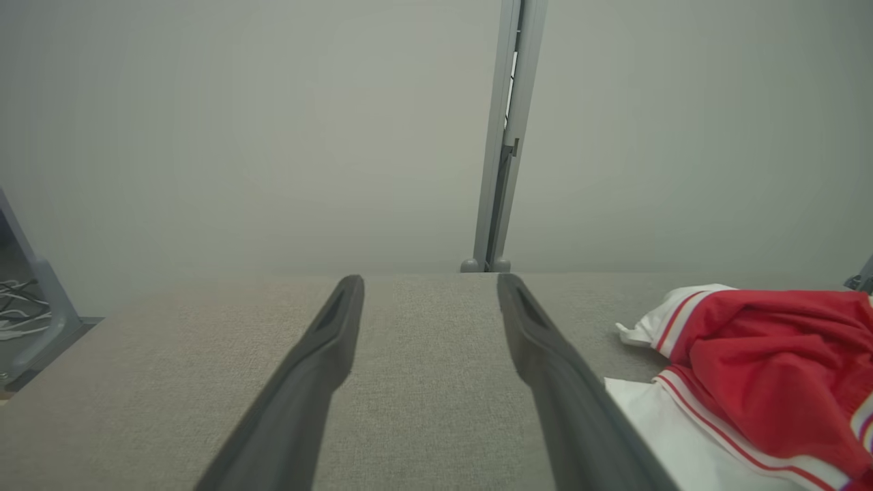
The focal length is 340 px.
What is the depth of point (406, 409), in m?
0.250
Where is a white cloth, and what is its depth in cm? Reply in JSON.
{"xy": [698, 462], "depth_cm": 21.5}
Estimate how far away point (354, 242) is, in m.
0.718
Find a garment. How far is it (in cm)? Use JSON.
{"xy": [768, 350], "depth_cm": 22.2}
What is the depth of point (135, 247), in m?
0.698
